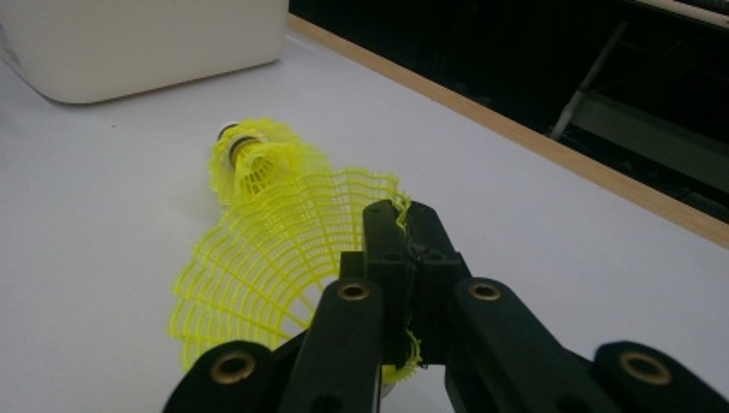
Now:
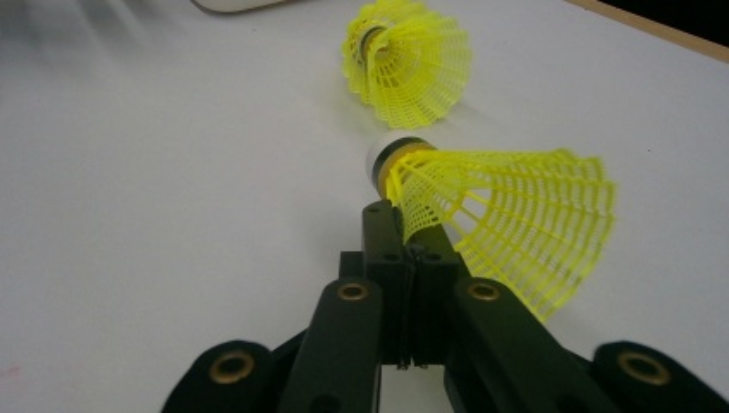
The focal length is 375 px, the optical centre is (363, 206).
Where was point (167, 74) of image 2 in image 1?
out of view
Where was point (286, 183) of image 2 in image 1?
[152, 316]
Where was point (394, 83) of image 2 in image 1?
[265, 189]
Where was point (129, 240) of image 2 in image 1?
out of view
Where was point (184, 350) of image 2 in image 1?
out of view
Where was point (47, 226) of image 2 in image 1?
out of view
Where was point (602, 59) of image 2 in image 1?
[446, 149]
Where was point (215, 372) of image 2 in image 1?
on the gripper
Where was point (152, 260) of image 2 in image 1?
out of view
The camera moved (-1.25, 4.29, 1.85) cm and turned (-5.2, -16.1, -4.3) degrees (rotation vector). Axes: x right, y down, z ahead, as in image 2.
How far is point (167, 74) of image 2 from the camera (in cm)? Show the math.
In image 1: out of view, so can't triangulate
Depth by eye ≈ 25.9 cm
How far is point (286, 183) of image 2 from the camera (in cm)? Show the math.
In image 1: (152, 316)
Lens distortion: small
With the camera's turn undone = (152, 316) rotated by (5.2, 16.1, 4.3) degrees = (272, 260)
Parallax in y = 260 − 183 = 77 px
Pixels from centre = 260 − 206 = 54 px
Depth = (focal length × move down − pixels from centre × move ahead) ÷ parallax = (375 × 4.29 − 54 × 1.85) ÷ 77 = (1608.75 − 99.9) ÷ 77 = 1508.85 ÷ 77 = 19.6 cm
